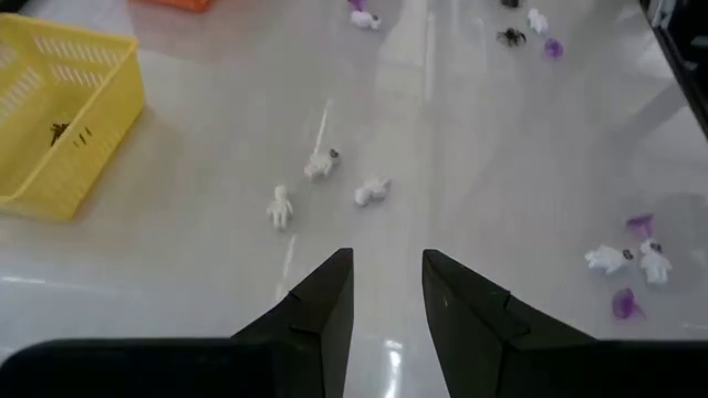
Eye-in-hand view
Check: the spot at x=157, y=21 nearer than 30cm to camera? No.
Does the spot at x=647, y=149 sit beyond the 80cm mark from the camera? No.
Check which of the spot at x=438, y=199 and the spot at x=501, y=322 is farther from the camera. Tell me briefly. Farther: the spot at x=438, y=199
How distant is the spot at x=160, y=121 from the spot at x=647, y=149? A rough figure will do. Tell me briefly. ~45cm
Give me the depth of the spot at x=55, y=80. A rough figure will do. Answer in a sentence. It's about 31cm away.
